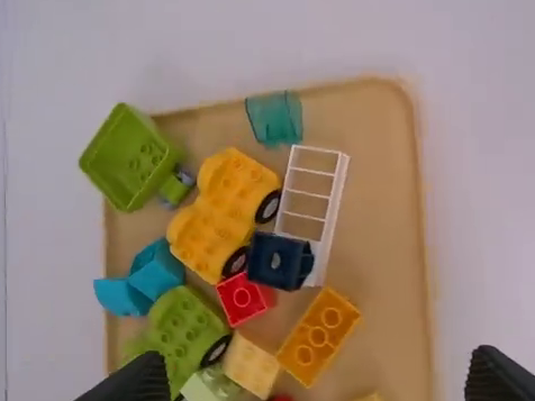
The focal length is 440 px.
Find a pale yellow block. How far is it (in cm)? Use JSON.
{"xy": [252, 363], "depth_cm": 31.9}
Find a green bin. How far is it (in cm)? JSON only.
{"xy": [129, 157], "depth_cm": 35.0}
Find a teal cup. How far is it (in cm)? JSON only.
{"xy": [275, 119], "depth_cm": 32.6}
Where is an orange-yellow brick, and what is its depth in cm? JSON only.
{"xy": [318, 336], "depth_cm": 30.5}
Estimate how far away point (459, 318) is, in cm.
29.4
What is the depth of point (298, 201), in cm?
32.8
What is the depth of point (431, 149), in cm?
30.9
